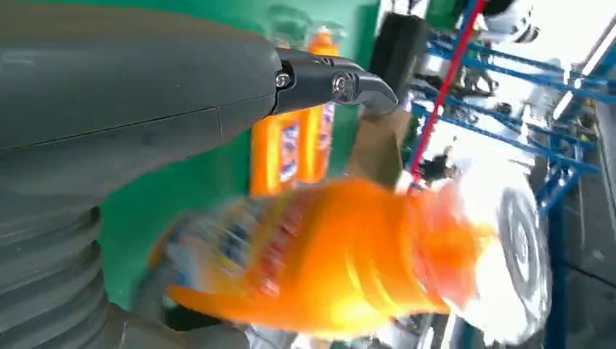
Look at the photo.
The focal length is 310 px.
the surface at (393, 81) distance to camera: 0.85 meters
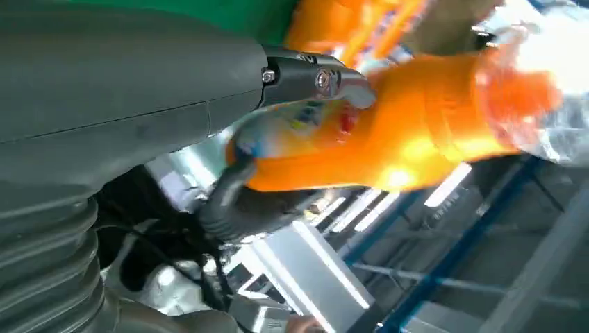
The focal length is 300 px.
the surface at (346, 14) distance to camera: 0.30 meters
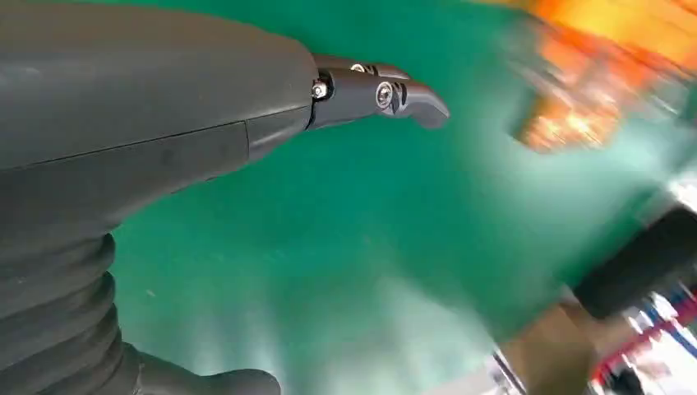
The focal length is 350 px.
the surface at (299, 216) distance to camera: 0.27 meters
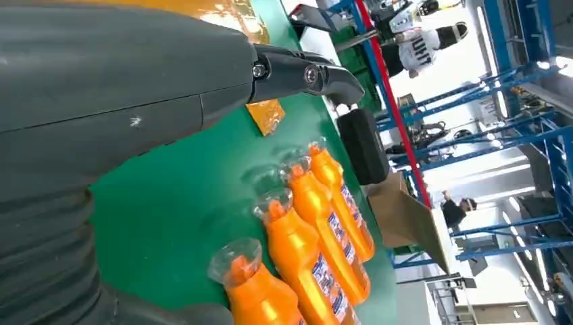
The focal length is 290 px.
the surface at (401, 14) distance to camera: 3.63 meters
